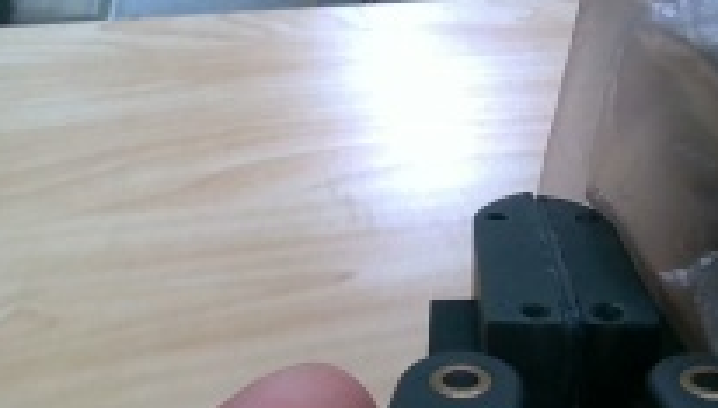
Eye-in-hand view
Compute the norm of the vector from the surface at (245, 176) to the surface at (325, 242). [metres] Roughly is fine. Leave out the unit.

0.05

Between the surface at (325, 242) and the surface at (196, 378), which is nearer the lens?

surface at (196, 378)

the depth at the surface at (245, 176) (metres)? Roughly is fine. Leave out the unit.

0.30

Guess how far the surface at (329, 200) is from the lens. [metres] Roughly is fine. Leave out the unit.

0.29

